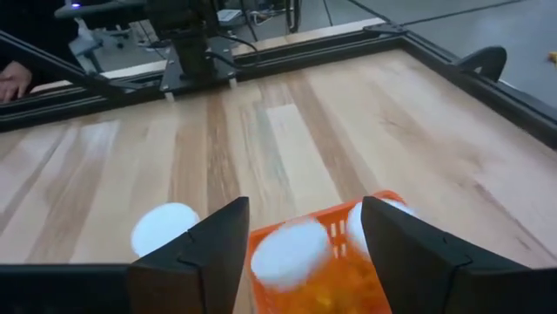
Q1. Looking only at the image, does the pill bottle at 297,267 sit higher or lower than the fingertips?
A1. Lower.

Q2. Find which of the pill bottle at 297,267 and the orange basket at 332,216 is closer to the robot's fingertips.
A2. The pill bottle.

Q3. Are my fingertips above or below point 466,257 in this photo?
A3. Above.

